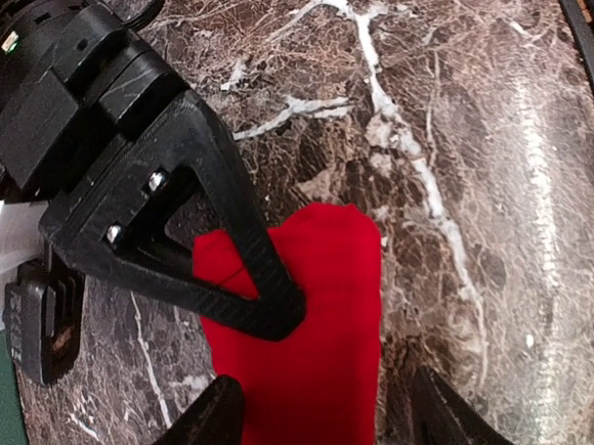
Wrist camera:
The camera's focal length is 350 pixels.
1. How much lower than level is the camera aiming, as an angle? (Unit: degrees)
66 deg.
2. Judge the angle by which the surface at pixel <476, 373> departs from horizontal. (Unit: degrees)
0 deg.
